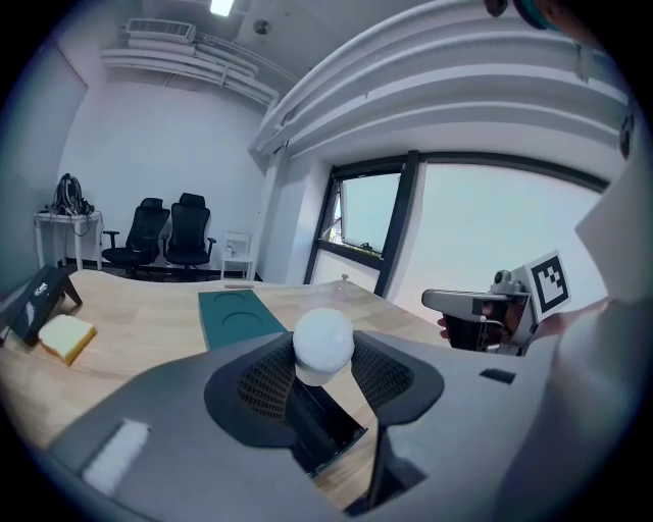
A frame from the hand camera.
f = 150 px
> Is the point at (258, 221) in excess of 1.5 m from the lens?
Yes.
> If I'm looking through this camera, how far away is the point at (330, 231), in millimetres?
1901 mm.
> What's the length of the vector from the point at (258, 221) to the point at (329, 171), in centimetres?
108.4 cm.
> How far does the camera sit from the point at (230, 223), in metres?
2.044 m.
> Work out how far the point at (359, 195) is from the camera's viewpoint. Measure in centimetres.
154.4 cm.
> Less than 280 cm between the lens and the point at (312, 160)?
Yes.
